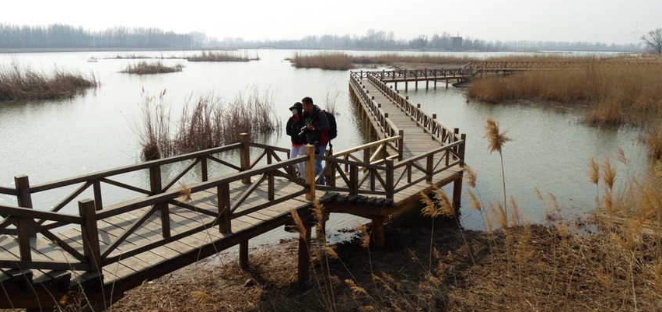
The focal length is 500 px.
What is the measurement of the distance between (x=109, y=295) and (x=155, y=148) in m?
11.2

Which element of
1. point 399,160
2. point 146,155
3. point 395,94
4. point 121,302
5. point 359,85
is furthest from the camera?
point 359,85

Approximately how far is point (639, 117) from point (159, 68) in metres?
41.5

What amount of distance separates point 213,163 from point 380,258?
350 inches

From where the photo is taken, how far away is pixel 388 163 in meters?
8.51

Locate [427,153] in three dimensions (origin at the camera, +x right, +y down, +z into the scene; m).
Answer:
(1.87, -0.05, 9.73)

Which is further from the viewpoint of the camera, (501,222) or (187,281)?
(187,281)

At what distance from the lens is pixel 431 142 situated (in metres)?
14.3

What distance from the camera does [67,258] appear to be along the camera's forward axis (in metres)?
4.82

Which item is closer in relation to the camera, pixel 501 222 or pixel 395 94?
pixel 501 222

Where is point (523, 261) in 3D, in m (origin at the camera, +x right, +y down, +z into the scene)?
(1.61, 0.88, 4.18)

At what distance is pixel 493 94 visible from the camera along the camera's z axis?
29563 millimetres

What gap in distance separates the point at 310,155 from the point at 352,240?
3.16m

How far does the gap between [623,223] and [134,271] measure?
6.99 metres

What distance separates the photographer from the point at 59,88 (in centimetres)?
2999

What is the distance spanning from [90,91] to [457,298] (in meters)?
32.5

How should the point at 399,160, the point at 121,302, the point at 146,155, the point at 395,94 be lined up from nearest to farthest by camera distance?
the point at 121,302 < the point at 399,160 < the point at 146,155 < the point at 395,94

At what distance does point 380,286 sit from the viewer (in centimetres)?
701

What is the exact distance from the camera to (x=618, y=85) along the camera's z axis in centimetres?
2367

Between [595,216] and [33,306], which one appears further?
[595,216]

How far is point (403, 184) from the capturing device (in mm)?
9933

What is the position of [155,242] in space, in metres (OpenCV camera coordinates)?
(-1.84, 0.90, 5.25)

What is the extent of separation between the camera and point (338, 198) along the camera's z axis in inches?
306
